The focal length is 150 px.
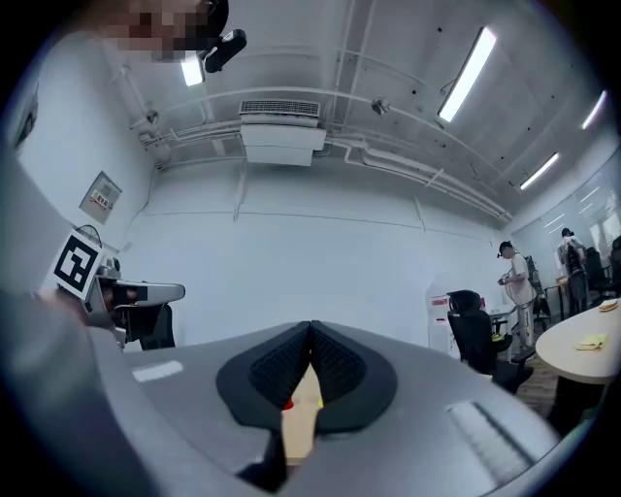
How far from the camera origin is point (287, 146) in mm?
1558

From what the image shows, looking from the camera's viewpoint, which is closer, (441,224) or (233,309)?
(233,309)

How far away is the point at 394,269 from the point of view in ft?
5.204

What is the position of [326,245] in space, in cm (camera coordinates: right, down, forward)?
(17.5, -3.6, 160.9)

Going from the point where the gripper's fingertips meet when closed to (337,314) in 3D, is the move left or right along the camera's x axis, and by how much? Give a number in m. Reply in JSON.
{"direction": "right", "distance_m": 0.262}

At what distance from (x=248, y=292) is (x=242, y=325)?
12.51 inches

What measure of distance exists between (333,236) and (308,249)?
34.1 centimetres

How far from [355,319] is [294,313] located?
0.602 meters

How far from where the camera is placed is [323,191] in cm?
192.1

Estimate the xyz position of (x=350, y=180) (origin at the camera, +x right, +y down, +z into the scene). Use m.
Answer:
(0.614, -1.047, 2.086)

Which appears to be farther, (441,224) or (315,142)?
(441,224)

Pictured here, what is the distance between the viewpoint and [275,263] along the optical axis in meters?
1.463

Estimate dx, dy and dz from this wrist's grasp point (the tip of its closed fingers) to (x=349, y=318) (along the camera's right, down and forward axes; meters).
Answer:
(0.389, 0.637, 1.221)

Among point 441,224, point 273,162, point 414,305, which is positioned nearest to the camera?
point 414,305

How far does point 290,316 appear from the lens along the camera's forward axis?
1280 mm

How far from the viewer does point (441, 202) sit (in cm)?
225.8

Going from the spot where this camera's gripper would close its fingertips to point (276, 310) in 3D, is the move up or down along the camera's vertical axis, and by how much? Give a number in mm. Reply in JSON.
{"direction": "down", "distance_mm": 523}

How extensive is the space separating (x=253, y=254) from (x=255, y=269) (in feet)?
0.527

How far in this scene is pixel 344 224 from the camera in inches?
68.64

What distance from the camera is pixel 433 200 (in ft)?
7.313

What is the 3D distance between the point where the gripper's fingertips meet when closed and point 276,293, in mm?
1339

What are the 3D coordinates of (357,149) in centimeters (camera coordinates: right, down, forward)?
(63.8, -134.0, 172.8)

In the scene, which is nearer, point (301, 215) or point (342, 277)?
point (342, 277)

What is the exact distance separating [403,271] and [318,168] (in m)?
1.889

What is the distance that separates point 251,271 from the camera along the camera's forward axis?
55.28 inches

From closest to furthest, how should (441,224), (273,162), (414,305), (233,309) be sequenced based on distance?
(233,309)
(414,305)
(273,162)
(441,224)

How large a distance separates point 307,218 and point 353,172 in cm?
124.4
